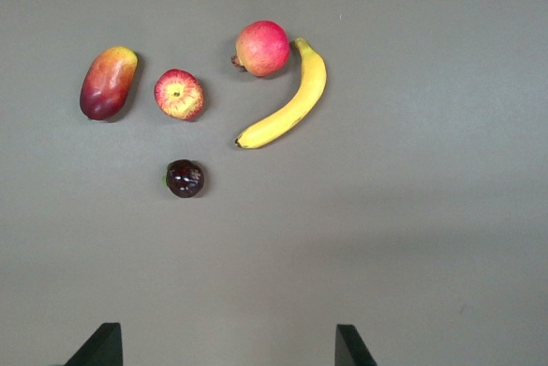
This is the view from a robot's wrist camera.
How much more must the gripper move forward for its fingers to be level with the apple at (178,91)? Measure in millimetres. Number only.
386
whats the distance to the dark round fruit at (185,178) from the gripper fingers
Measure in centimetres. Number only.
41.8
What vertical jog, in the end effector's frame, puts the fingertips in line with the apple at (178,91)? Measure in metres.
0.197 up
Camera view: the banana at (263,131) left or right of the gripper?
right
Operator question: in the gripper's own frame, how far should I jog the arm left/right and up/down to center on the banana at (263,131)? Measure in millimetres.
29 to the right, 140 up
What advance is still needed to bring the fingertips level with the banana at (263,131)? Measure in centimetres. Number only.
40.9
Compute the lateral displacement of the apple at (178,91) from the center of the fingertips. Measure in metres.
0.097 to the left
